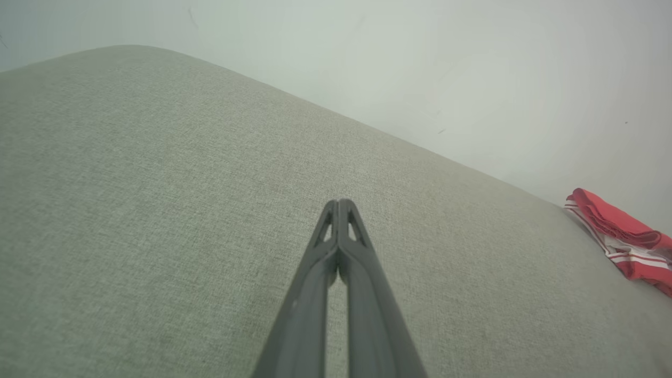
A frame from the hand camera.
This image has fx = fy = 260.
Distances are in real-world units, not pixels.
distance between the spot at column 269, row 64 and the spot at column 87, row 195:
488 mm
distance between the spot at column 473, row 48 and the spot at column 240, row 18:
475 mm
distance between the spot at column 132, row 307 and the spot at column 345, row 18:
570 mm
